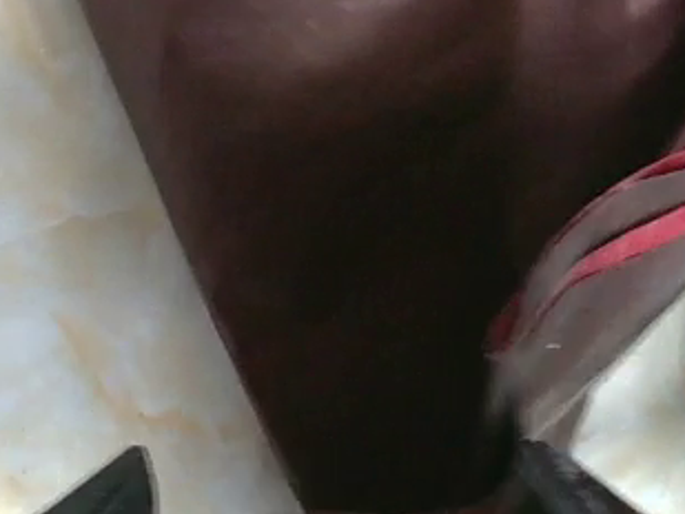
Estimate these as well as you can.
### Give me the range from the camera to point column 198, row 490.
18.2 centimeters

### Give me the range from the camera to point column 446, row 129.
15.4 centimeters

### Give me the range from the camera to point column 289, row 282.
16.2 centimeters

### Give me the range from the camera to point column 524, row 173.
15.6 centimeters

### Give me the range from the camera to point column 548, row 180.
15.6 centimeters

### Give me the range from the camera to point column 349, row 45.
14.6 centimeters

